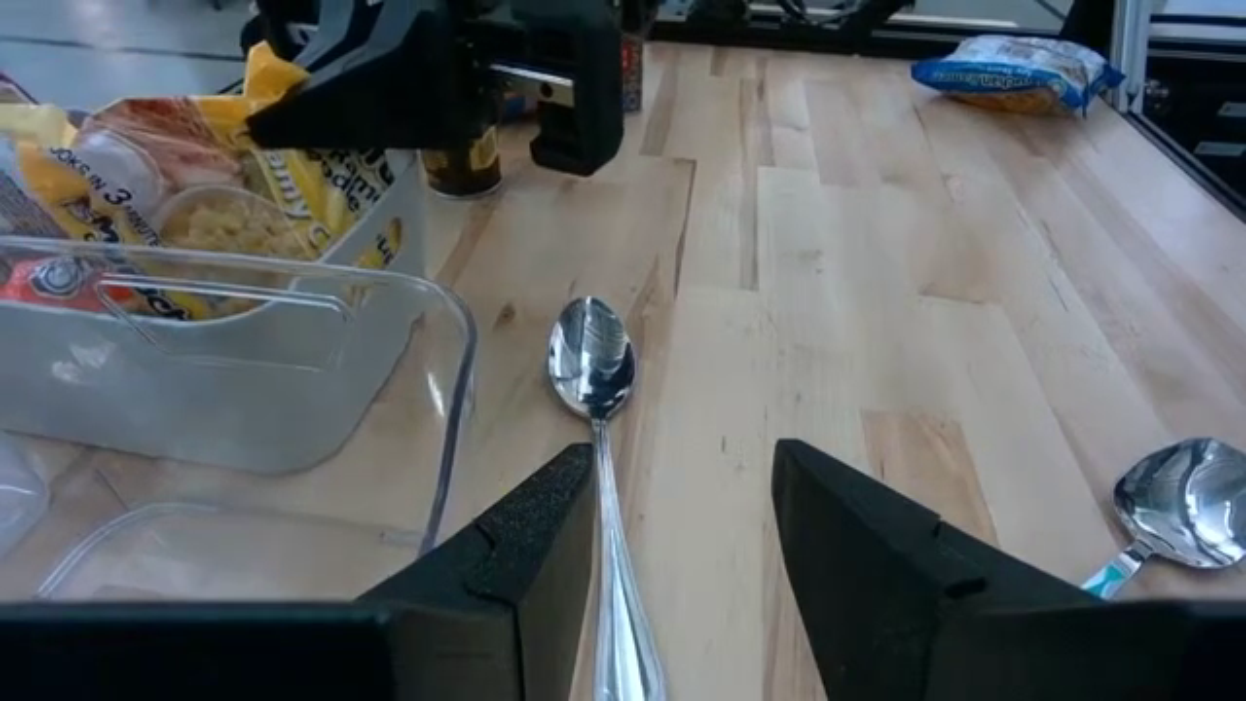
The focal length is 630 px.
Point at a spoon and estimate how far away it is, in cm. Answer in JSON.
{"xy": [1178, 497], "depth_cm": 22.6}
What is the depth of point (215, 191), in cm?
22.4
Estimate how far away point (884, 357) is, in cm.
30.3
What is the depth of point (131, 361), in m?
0.203
